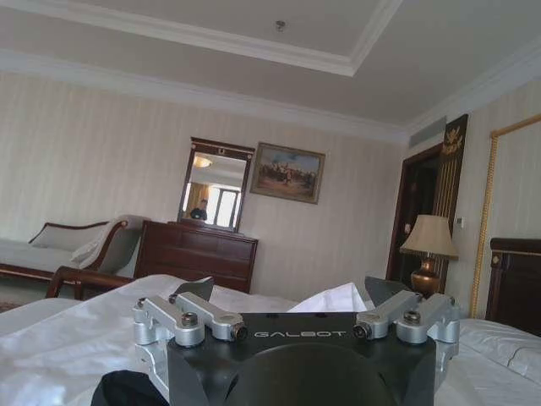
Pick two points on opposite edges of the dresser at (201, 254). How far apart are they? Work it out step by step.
True size ≈ 115.1 cm
Opposite edges: (140, 246), (253, 262)
Size in the image = √((253 − 140)² + (262 − 246)²) = 114 px
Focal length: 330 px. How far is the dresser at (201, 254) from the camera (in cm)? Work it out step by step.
Distance from the camera = focal length × true size / size in the image = 330 × 115.1 / 114 = 333.2 cm
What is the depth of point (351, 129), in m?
4.046
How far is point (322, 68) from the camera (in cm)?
301.6
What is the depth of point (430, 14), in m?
2.136
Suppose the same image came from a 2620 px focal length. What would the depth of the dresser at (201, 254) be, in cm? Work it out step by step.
Distance from the camera = focal length × true size / size in the image = 2620 × 115.1 / 114 = 2645.3 cm
